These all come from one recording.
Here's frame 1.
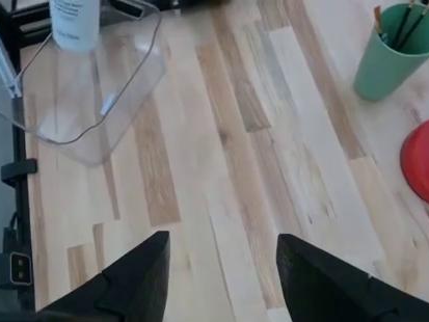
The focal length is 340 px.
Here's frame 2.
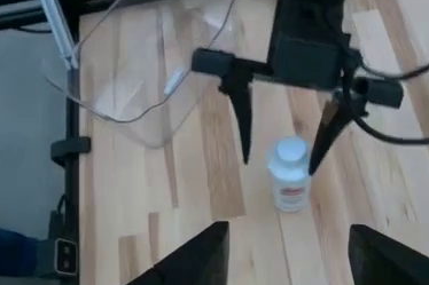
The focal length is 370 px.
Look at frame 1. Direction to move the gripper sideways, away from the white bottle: right.
